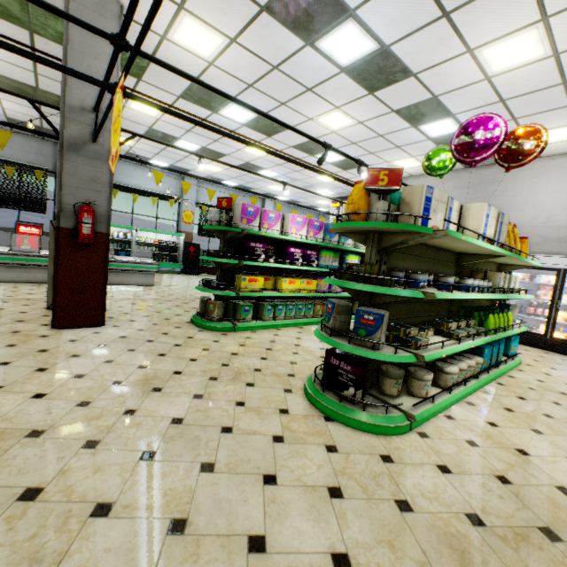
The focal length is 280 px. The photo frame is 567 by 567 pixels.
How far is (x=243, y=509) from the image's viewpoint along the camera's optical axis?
5.52ft

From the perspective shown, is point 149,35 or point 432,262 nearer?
point 432,262

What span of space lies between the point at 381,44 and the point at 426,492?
5824 millimetres

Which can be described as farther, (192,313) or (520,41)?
(192,313)

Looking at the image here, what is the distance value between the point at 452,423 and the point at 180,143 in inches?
429

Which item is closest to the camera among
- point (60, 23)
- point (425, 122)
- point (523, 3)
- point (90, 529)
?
point (90, 529)

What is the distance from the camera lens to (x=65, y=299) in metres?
4.37

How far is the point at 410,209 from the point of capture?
2916mm

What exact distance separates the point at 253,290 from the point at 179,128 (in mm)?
6273

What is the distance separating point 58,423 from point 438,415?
3.59m

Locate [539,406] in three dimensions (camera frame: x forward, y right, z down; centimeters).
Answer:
(363, 328, 157)

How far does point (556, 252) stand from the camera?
7438 mm

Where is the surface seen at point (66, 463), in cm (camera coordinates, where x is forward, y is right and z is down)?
(187, -143, 119)

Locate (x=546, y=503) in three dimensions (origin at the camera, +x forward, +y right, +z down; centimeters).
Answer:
(201, 186, 156)

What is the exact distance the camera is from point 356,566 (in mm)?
1440

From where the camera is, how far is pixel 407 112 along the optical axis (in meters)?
6.32

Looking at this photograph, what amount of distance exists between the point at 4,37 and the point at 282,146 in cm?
647

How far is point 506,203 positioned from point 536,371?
5.45 metres

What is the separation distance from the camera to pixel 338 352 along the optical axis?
304cm

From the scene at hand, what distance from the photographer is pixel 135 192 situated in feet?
44.0

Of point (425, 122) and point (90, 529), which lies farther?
point (425, 122)

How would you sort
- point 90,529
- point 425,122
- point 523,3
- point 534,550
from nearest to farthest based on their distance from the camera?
point 90,529 < point 534,550 < point 523,3 < point 425,122

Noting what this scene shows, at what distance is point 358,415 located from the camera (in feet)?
8.75
